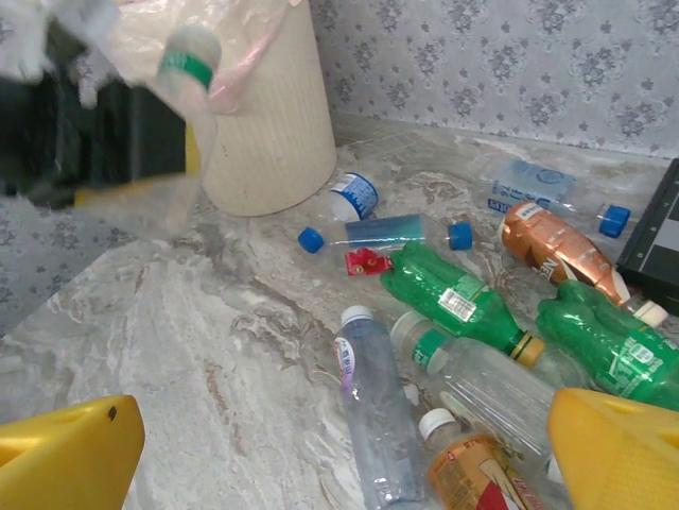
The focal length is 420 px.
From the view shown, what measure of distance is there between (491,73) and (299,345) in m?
0.469

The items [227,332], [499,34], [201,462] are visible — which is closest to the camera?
[201,462]

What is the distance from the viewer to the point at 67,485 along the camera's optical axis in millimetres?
71

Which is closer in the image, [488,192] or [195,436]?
[195,436]

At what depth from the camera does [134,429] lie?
0.092 meters

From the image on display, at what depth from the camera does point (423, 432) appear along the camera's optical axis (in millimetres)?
340

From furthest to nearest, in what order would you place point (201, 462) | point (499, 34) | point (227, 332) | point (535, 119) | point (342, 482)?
point (535, 119)
point (499, 34)
point (227, 332)
point (201, 462)
point (342, 482)

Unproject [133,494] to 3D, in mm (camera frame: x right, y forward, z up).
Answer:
(-192, 379, -221)

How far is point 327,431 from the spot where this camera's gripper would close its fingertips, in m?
0.314

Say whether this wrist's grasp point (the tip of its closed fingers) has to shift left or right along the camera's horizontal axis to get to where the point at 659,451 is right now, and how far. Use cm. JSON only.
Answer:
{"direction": "right", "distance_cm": 4.8}

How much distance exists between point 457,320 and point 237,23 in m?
0.366

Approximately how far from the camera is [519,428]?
30.3cm

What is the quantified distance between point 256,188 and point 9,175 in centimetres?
36.9

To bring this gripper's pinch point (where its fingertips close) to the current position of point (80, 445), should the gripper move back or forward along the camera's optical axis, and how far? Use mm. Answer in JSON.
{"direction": "back", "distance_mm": 19}

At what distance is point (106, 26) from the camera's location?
25.9cm

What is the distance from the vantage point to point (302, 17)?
19.19 inches

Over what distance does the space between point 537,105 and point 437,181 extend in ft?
0.595

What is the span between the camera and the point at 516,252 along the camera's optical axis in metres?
0.435

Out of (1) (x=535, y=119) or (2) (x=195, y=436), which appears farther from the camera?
(1) (x=535, y=119)

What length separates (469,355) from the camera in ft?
1.117

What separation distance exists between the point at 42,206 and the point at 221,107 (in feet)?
0.870

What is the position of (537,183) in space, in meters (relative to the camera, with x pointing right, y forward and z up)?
(0.218, 0.457, 0.080)

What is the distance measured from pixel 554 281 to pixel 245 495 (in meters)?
0.349

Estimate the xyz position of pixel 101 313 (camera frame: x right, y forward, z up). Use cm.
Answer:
(-32.2, 55.2, -7.9)

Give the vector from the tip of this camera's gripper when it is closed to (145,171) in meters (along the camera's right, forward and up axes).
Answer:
(-0.111, 0.138, 0.082)

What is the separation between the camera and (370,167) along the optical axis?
64.3 cm

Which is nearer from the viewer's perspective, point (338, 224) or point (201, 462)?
point (201, 462)
